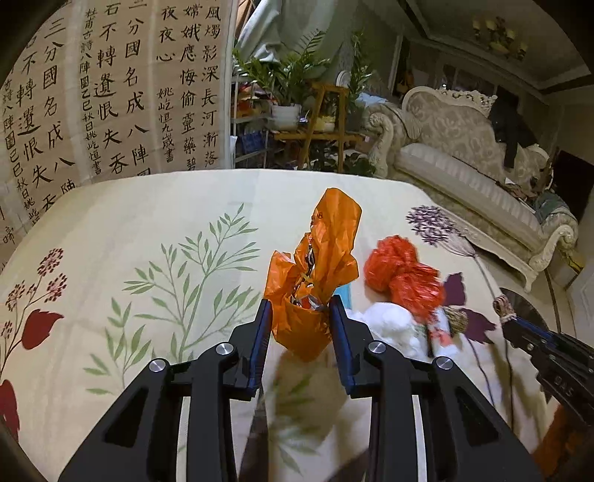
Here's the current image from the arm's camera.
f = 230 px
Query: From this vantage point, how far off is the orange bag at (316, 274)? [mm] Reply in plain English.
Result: Estimated at 111 millimetres.
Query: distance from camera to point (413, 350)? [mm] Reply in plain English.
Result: Looks like 134 millimetres.
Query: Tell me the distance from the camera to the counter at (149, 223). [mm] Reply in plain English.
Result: I'd say 237 millimetres.
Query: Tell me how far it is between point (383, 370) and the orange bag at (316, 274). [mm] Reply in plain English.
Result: Approximately 58 millimetres.
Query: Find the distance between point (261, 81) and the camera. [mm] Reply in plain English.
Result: About 817 millimetres.
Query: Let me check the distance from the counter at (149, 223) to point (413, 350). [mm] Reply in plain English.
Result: I get 303 millimetres.
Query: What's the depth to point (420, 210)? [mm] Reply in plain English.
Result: About 325 millimetres from the camera.
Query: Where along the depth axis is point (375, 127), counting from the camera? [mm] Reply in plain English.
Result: Point (375, 127) sits about 1368 millimetres away.
